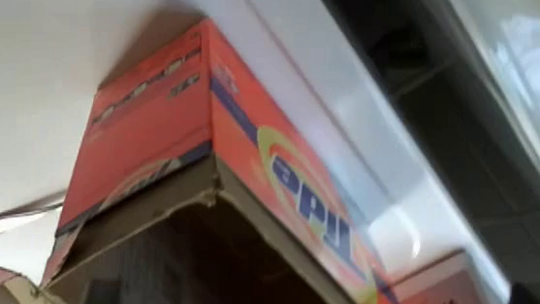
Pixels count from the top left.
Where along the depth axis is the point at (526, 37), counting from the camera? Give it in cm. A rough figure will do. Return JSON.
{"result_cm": 53}
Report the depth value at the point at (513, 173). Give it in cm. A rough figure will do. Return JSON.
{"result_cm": 64}
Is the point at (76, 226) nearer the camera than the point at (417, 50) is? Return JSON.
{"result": true}
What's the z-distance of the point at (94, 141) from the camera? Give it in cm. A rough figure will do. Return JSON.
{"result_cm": 43}
